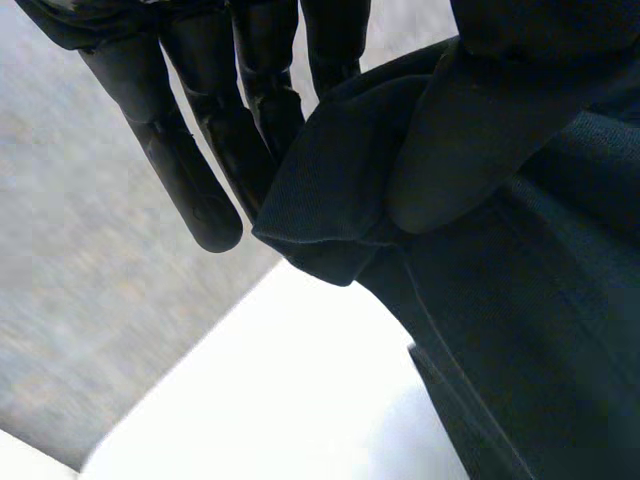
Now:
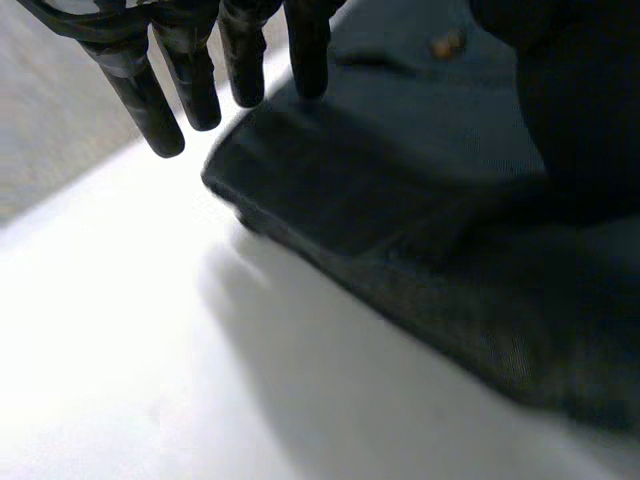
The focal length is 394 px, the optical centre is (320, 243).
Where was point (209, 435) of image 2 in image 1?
out of view
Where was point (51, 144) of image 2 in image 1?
[240, 259]
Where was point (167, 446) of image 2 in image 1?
out of view
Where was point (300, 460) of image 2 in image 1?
out of view
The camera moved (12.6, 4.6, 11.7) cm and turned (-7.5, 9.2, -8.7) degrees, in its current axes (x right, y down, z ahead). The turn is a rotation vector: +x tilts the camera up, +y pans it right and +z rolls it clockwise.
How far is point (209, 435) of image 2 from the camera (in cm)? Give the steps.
In image 1: out of view, so can't triangulate
Depth by eye ≈ 29.2 cm
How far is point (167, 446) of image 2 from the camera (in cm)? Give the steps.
In image 1: out of view, so can't triangulate
Depth by eye ≈ 29.6 cm
